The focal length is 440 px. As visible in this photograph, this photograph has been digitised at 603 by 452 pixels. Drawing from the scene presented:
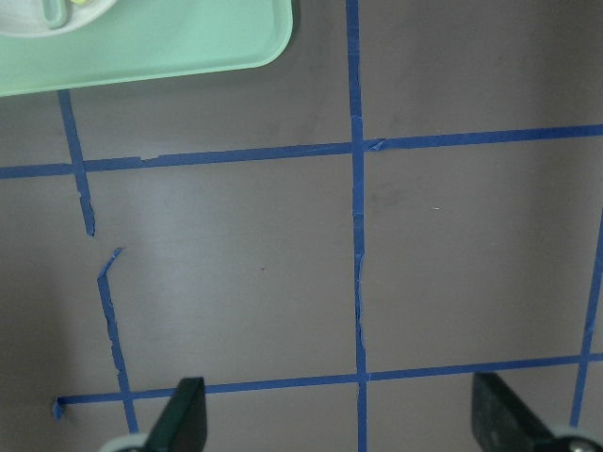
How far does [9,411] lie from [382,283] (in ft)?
1.334

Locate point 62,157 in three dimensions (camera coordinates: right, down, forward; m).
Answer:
(-0.208, -0.061, 0.378)

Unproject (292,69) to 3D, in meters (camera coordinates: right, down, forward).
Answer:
(-0.009, -0.133, 0.366)

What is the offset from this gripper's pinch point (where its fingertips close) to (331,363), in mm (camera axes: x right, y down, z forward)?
(17, 83, 293)

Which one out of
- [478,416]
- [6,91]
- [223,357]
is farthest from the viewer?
[223,357]

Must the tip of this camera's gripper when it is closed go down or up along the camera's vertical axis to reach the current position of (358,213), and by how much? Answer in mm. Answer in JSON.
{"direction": "up", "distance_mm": 71}

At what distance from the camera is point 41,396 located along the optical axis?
0.449 metres

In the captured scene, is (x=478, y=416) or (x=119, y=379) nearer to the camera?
(x=478, y=416)

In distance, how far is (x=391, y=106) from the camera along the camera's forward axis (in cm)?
37.9

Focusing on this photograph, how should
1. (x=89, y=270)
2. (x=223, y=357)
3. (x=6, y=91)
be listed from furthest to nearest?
(x=223, y=357) → (x=89, y=270) → (x=6, y=91)

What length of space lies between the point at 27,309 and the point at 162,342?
0.428 ft

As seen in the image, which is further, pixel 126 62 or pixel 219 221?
pixel 219 221

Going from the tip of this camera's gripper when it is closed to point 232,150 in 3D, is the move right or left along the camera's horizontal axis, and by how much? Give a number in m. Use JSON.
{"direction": "left", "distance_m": 0.074}

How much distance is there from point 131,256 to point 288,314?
160mm

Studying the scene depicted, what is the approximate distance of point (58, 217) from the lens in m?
0.393

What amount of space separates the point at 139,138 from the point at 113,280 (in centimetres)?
13.7

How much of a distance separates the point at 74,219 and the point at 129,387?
0.183 m

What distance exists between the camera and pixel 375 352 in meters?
0.453

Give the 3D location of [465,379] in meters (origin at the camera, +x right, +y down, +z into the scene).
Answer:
(0.175, 0.164, 0.468)

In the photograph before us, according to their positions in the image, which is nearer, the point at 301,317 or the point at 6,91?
the point at 6,91

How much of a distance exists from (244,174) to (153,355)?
0.683 feet

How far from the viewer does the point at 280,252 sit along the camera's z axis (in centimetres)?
41.4

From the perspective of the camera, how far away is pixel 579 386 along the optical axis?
1.571 ft

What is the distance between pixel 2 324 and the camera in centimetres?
42.2

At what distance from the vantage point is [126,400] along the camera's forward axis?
45.5 centimetres

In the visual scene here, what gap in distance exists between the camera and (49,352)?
434mm

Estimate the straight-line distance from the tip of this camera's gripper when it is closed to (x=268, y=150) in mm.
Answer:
261
